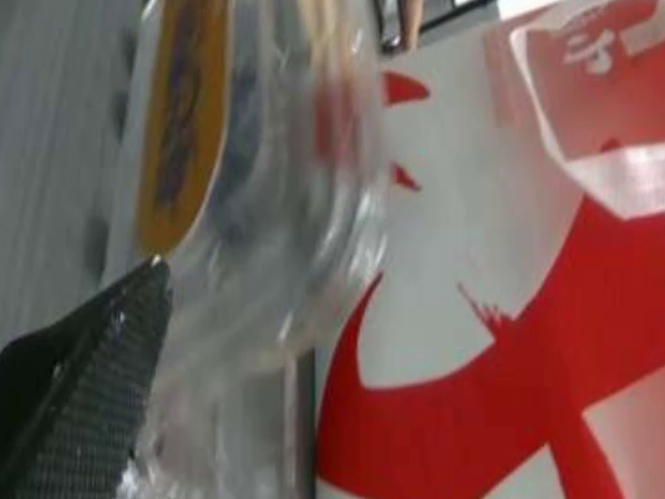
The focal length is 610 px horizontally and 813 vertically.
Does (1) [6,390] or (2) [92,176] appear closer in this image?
(1) [6,390]

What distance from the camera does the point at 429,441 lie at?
0.31 m

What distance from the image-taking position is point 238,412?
0.25m

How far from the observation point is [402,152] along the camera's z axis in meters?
0.39

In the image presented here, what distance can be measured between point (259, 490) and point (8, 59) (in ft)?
0.51

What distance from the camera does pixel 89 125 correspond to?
195mm

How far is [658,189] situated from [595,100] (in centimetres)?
9.4

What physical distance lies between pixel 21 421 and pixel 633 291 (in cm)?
27.7

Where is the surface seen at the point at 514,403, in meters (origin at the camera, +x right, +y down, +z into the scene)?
(0.090, 0.057, 0.295)

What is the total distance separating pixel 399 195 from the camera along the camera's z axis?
37.5 cm

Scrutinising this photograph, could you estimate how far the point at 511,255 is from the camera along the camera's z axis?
321 millimetres

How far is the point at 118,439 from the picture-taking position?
9.7cm

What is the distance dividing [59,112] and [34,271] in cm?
4.1

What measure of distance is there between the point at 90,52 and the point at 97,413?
0.14 meters

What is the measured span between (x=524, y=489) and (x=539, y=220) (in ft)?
0.34

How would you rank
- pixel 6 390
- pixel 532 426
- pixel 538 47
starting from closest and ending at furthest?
pixel 6 390
pixel 532 426
pixel 538 47

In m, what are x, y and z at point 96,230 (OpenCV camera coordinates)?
(-0.072, -0.004, 0.190)

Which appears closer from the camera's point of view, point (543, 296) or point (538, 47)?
point (543, 296)

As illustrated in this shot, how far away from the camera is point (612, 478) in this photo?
0.27m

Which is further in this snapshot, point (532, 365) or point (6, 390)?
point (532, 365)

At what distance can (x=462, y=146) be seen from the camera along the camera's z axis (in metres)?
0.37

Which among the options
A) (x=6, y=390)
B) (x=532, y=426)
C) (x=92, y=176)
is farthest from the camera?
(x=532, y=426)

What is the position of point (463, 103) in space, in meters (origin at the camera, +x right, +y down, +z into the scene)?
(0.086, -0.071, 0.389)
